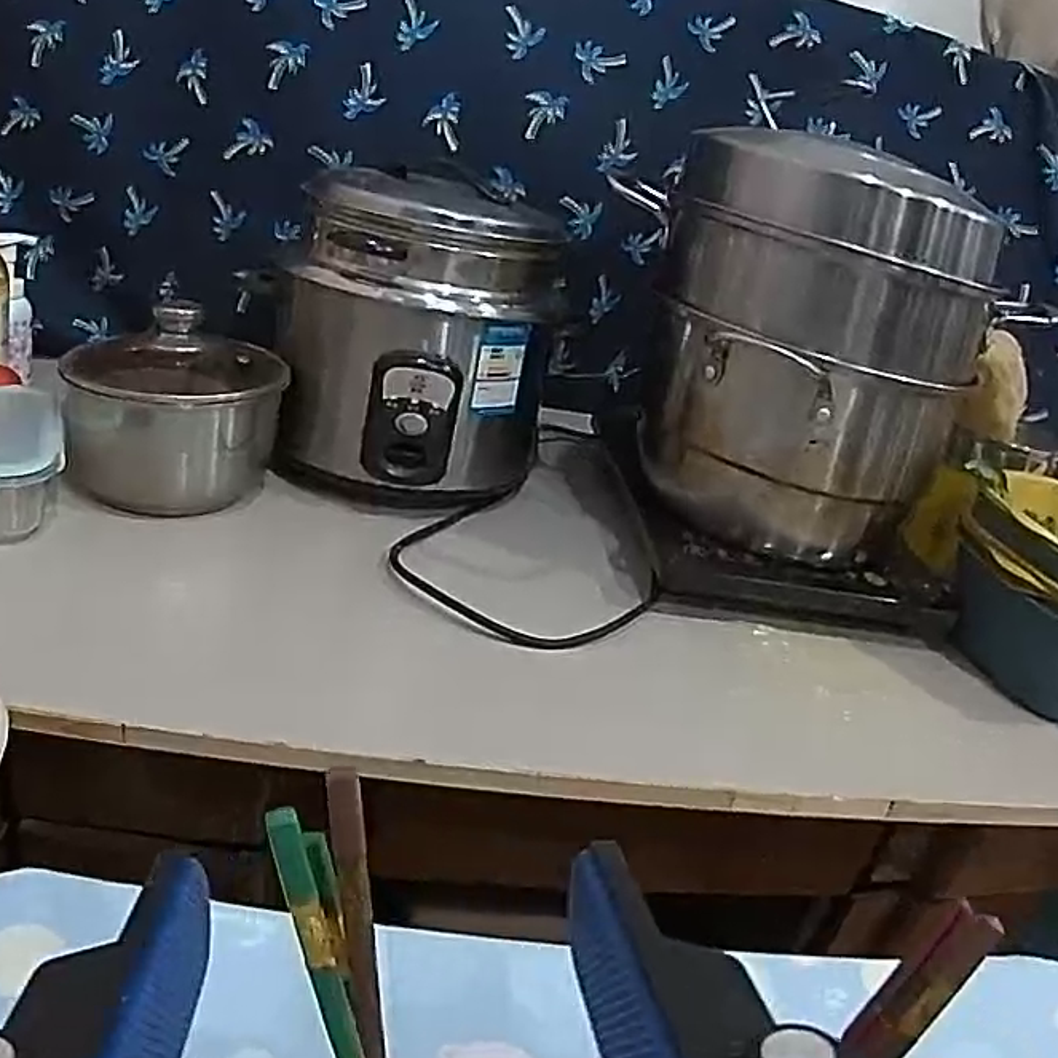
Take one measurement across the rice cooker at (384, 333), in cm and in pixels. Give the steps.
Actual size ~ 21.9 cm
Edges: (283, 316), (546, 360)
Size in pixels = sqrt((546 - 283)**2 + (360 - 316)**2) = 267 px
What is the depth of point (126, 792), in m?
0.691
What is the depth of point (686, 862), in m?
0.715
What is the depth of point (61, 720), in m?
0.536
